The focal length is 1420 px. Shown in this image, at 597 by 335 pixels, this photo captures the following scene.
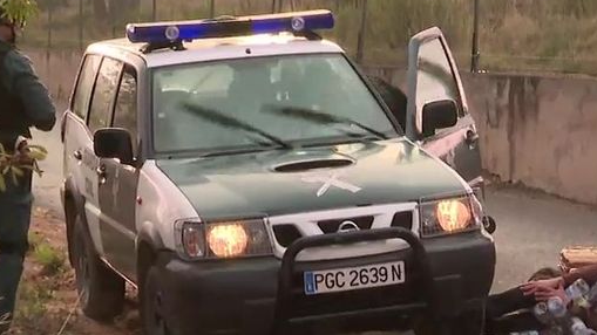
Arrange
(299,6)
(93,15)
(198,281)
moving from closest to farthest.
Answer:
(198,281) < (299,6) < (93,15)

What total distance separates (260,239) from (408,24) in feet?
46.5

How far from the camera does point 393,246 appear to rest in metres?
6.65

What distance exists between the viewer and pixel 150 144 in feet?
25.0

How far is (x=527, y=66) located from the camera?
17832 mm

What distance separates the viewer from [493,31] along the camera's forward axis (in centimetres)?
1882

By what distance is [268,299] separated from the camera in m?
6.48

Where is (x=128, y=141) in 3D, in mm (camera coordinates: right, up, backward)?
(-899, 140, -7520)

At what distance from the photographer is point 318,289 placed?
6.55 meters

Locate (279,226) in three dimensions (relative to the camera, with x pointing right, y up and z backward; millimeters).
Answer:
(-87, -276, -6617)

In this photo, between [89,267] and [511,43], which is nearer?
[89,267]

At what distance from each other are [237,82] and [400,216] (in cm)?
157

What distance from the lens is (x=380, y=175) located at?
6.98 m

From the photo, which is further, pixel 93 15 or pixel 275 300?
pixel 93 15

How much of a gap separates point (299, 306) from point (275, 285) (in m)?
0.20

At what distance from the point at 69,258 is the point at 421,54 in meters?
2.94

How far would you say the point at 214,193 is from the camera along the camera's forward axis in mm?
6774

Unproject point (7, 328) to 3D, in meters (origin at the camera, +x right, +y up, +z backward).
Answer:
(-1.51, -0.84, -7.40)

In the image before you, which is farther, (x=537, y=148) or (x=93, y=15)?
(x=93, y=15)

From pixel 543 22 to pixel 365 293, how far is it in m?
14.3

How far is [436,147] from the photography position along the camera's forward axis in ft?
28.2

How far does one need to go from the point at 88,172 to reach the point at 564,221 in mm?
4984

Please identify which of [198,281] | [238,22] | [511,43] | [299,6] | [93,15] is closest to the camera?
[198,281]
